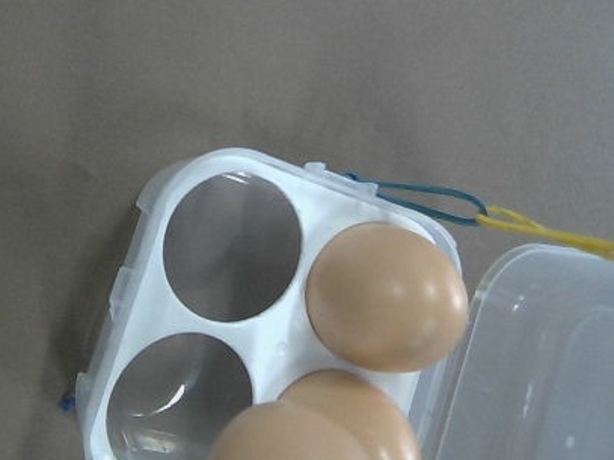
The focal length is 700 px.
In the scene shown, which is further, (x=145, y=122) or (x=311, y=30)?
(x=311, y=30)

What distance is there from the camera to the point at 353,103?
246mm

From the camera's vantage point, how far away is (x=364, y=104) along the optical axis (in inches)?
9.77

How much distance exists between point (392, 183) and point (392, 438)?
95mm

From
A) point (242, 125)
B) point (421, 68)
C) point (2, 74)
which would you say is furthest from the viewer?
point (421, 68)

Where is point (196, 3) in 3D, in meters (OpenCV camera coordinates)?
(-0.035, -0.072, 0.218)

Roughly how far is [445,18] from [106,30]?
0.13 m

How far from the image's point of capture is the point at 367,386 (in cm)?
20.8

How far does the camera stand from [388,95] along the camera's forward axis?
0.828 feet

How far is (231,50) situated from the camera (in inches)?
8.84

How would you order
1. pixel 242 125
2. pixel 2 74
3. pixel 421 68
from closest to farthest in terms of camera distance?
pixel 2 74 → pixel 242 125 → pixel 421 68

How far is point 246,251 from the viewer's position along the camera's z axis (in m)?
0.23

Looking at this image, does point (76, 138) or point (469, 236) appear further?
point (469, 236)

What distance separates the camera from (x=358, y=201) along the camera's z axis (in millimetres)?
212

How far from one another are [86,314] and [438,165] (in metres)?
0.14

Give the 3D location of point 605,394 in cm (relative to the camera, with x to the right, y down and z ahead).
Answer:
(12.1, 6.6, 30.1)

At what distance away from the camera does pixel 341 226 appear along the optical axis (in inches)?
8.27

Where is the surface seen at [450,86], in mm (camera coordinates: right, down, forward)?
(53, -53, 263)

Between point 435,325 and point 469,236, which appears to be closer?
point 435,325

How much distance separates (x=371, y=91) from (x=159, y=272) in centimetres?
10.5

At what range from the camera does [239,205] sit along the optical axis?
0.741 feet

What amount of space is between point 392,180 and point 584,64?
0.10 meters

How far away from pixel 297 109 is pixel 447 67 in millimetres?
64
